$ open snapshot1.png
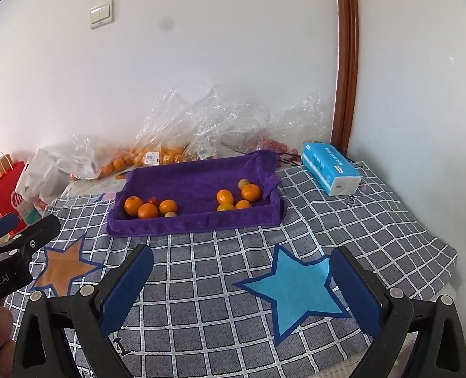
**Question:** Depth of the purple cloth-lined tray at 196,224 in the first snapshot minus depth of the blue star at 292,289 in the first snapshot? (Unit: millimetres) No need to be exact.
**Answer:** by 101mm

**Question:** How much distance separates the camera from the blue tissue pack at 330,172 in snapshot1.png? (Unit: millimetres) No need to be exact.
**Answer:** Estimated at 425mm.

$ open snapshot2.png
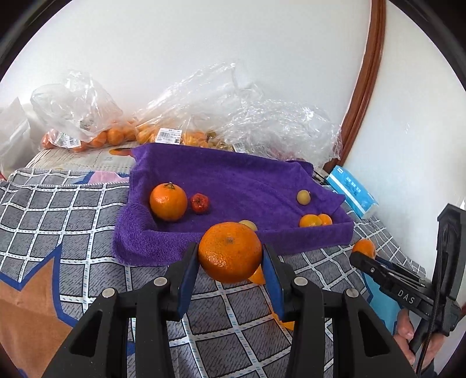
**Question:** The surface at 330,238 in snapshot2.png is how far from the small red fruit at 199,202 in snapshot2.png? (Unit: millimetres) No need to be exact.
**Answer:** 195mm or so.

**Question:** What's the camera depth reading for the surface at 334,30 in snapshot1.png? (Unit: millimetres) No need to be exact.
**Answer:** Somewhere near 506mm.

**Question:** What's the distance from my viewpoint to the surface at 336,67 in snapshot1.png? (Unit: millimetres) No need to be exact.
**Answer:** It's 587mm away.

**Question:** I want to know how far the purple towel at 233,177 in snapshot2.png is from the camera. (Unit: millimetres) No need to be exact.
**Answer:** I'd estimate 322mm.

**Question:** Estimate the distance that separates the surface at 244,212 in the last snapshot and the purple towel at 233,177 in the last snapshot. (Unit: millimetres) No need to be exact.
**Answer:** ~94mm

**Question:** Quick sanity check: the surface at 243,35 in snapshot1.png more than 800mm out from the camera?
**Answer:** No

